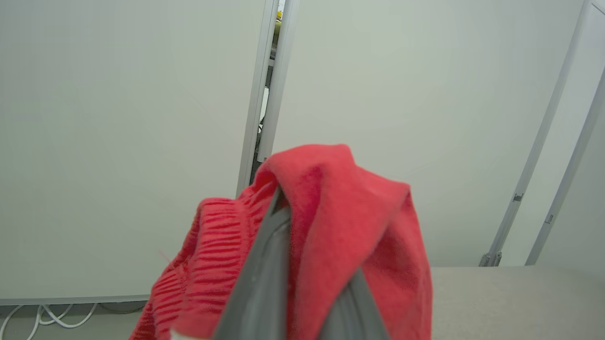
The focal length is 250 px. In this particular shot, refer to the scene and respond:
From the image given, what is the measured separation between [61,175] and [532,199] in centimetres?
152.9

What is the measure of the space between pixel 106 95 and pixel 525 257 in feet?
4.96

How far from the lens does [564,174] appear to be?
87.7 centimetres

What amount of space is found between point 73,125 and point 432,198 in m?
1.02

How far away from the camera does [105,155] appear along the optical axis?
1.794 ft

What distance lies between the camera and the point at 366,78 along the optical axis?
2.191ft

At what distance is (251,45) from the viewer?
57.0 centimetres

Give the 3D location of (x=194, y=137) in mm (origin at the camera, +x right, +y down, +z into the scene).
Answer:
(-258, -77, 596)

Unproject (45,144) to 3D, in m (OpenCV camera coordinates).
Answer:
(-0.541, -0.053, 0.505)

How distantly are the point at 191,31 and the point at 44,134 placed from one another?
37.5 centimetres

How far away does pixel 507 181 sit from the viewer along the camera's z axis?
3.124ft

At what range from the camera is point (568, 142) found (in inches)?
34.14

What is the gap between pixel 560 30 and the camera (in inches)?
31.29

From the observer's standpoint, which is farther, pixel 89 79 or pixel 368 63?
pixel 368 63

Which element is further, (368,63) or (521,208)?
(521,208)

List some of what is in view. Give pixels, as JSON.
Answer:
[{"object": "plain red garment", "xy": [337, 228]}]

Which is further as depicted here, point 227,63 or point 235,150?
point 235,150

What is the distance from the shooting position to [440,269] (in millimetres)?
580
